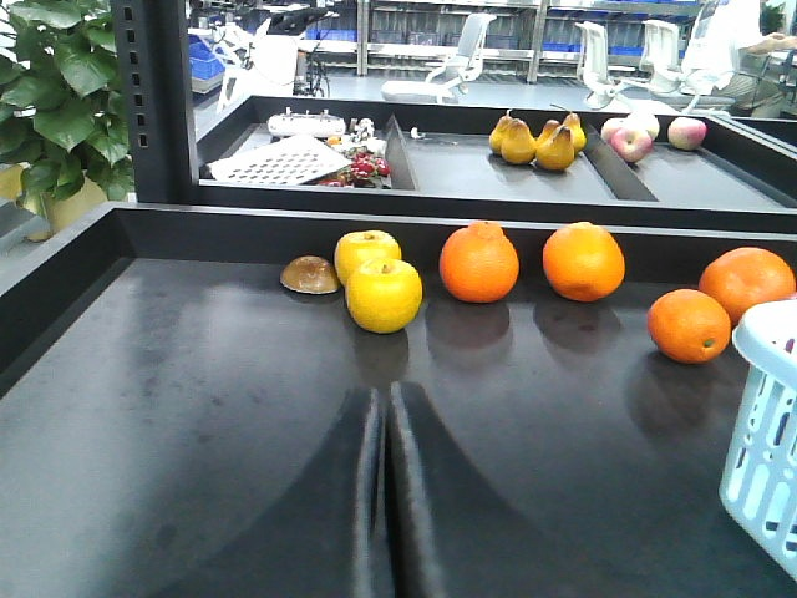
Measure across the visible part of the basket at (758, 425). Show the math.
Actual span ≈ 15.9 cm
Edges: (758, 305), (758, 541)
Apparent span = 541 - 305 = 236 px
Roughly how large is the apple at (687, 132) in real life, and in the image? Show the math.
Actual span ≈ 7.5 cm
Edges: (687, 117), (687, 150)
Apparent span = 150 - 117 = 33 px
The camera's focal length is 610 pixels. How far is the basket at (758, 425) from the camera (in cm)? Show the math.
Distance = focal length * actual span / apparent span = 610 * 15.9 / 236 = 41.1 cm
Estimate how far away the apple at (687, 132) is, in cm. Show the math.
Distance = focal length * actual span / apparent span = 610 * 7.5 / 33 = 138.6 cm
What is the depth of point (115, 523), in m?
0.42
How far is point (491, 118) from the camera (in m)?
1.51
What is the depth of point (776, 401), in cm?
39.0
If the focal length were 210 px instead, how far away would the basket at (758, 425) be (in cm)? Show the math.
Distance = focal length * actual span / apparent span = 210 * 15.9 / 236 = 14.1 cm
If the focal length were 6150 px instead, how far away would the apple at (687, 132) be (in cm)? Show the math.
Distance = focal length * actual span / apparent span = 6150 * 7.5 / 33 = 1397.7 cm
